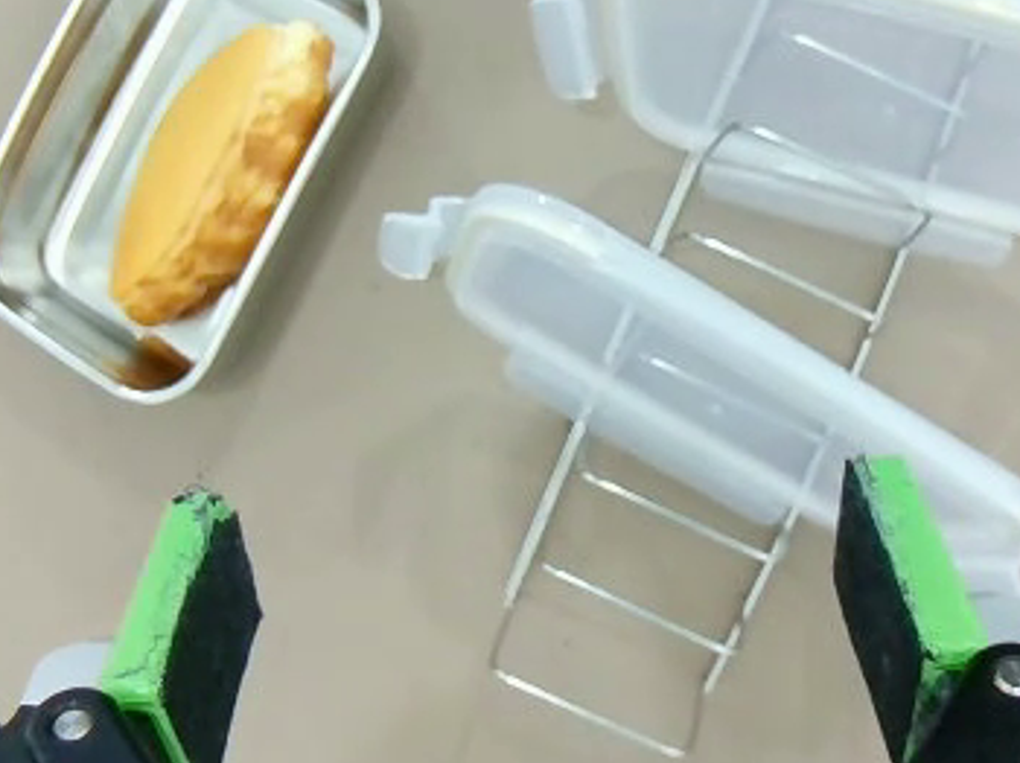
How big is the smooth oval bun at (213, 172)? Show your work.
True size ≈ 13.7 cm
Edges: (140, 320), (288, 23)
Apparent size = √((288 - 140)² + (320 - 23)²) = 332 px
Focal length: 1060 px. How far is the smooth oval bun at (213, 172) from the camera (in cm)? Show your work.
Depth = focal length × true size / apparent size = 1060 × 13.7 / 332 = 43.7 cm
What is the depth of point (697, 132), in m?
0.400
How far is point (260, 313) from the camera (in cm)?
44.0
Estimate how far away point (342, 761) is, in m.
0.405
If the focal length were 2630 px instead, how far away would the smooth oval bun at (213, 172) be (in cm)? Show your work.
Depth = focal length × true size / apparent size = 2630 × 13.7 / 332 = 108.5 cm
